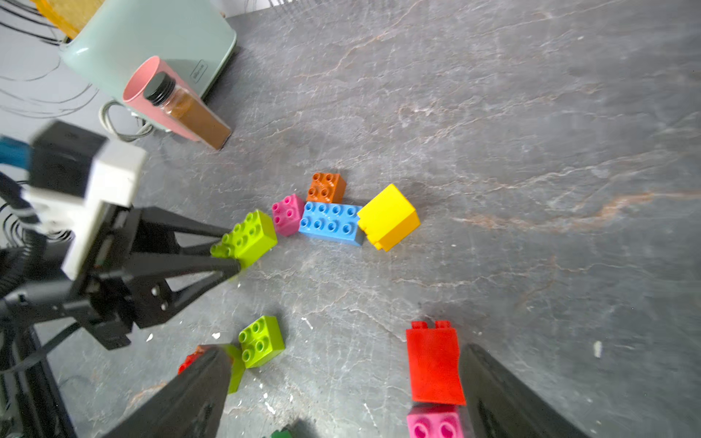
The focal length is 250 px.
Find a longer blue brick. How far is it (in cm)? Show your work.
Pixel: (329, 221)
Edges: (330, 240), (337, 204)
Apparent span = sqrt((337 - 330)^2 + (240 - 204)^2) = 37 px
True span: about 3.3 cm
Depth = focal length * true span / apparent span = 250 * 3.3 / 37 = 22.3 cm
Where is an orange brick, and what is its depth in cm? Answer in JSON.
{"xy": [327, 189], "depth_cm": 24.6}
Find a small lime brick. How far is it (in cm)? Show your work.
Pixel: (261, 336)
Edges: (241, 347), (281, 335)
Apparent span = sqrt((281 - 241)^2 + (347 - 335)^2) = 42 px
True span: about 3.7 cm
Depth = focal length * true span / apparent span = 250 * 3.7 / 42 = 22.0 cm
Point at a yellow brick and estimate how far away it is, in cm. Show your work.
Pixel: (388, 216)
Edges: (367, 236), (408, 201)
Apparent span = sqrt((408 - 367)^2 + (236 - 201)^2) = 54 px
True span: about 4.3 cm
Depth = focal length * true span / apparent span = 250 * 4.3 / 54 = 19.9 cm
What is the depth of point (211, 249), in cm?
23.5
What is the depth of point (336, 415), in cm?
19.5
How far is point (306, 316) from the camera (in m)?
0.234
